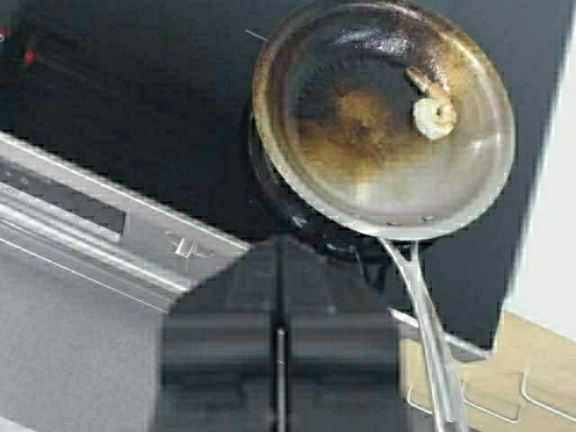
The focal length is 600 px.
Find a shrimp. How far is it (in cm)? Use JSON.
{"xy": [435, 115], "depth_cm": 48.8}
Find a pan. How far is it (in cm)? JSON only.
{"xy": [383, 117], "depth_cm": 48.9}
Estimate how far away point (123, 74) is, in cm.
44.3
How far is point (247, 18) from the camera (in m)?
0.483
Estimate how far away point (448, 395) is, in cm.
39.3
